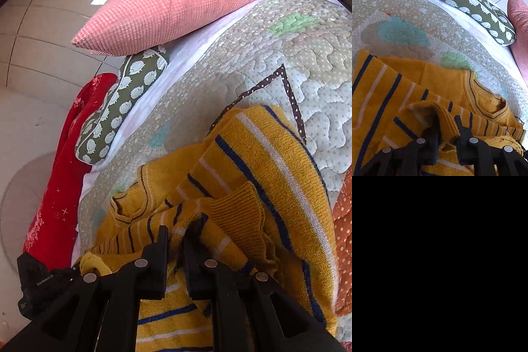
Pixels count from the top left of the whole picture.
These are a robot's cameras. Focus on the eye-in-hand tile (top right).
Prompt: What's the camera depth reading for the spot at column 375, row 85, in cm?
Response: 10.4

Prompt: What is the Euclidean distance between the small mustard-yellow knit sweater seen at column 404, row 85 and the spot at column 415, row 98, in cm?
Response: 2.0

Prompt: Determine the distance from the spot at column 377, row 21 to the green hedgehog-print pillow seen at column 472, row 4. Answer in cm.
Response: 27.3

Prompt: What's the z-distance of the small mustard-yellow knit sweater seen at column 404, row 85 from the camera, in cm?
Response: 12.4

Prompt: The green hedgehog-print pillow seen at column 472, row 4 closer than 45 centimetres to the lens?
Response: yes

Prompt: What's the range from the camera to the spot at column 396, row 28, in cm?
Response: 15.8

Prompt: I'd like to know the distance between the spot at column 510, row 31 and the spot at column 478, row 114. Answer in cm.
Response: 37.4

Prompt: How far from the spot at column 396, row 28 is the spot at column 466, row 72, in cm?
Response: 14.5

